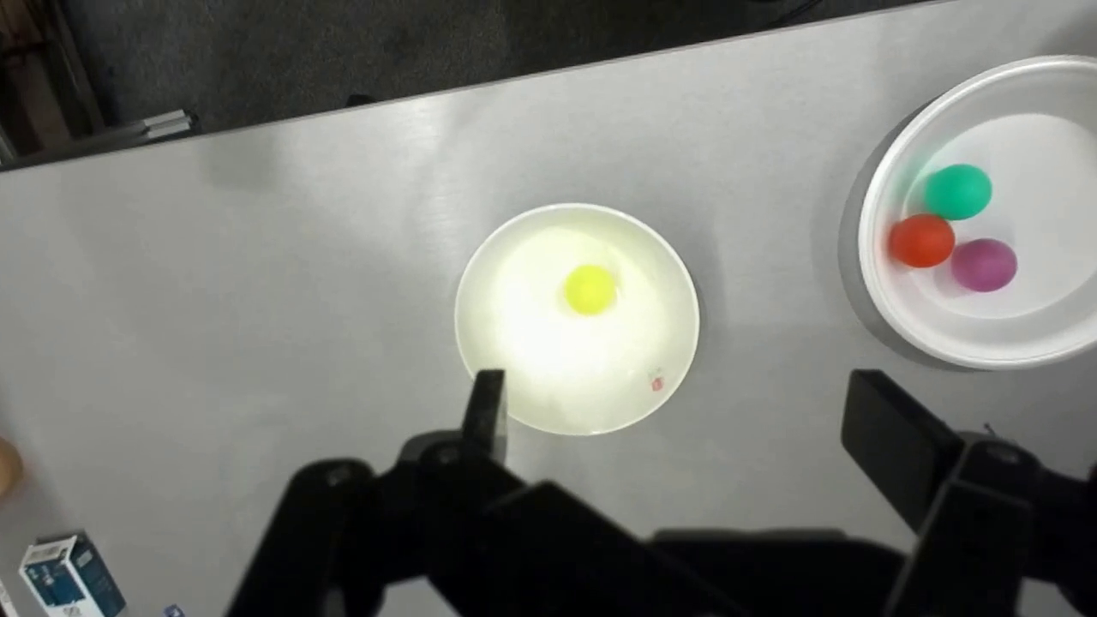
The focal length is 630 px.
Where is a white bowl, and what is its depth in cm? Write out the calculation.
Position in the image: (548, 403)
Endpoints: (493, 232), (662, 405)
Size in the image = √((662 - 493)² + (405 - 232)²) = 242 px
True size ≈ 17.7 cm
Depth = focal length × true size / size in the image = 630 × 17.7 / 242 = 46.1 cm
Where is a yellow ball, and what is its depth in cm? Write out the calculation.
Position in the image: (590, 290)
Endpoints: (563, 290), (615, 290)
Size in the image = 615 - 563 = 52 px
True size ≈ 4.1 cm
Depth = focal length × true size / size in the image = 630 × 4.1 / 52 = 49.7 cm
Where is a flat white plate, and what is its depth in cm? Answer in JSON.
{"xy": [1050, 197], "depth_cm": 46.3}
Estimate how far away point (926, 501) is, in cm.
12.6
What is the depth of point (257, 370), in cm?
57.8
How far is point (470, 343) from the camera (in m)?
0.482
